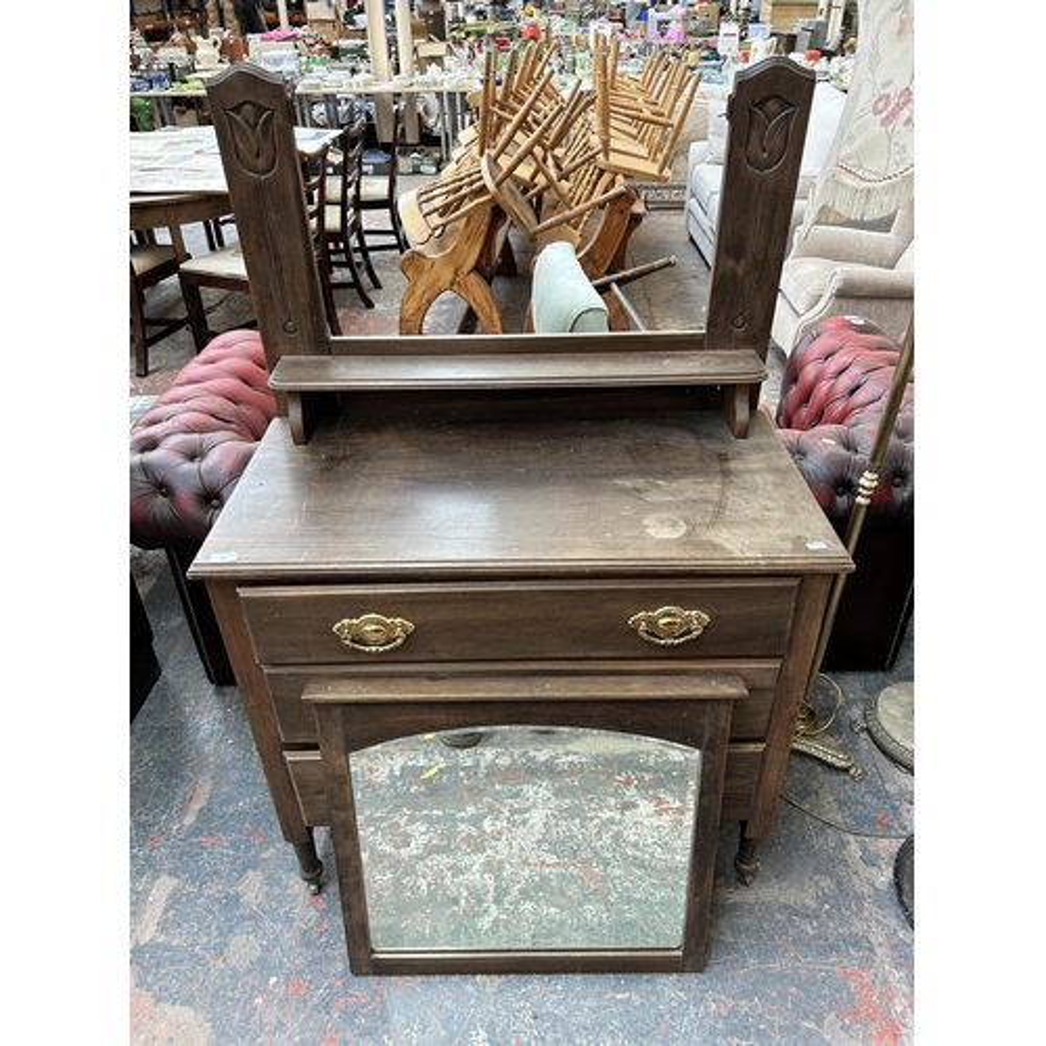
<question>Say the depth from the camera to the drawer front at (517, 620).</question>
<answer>1.32 m</answer>
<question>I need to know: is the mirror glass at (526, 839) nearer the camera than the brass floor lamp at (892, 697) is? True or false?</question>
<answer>true</answer>
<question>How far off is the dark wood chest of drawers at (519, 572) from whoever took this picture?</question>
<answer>1.28 m</answer>
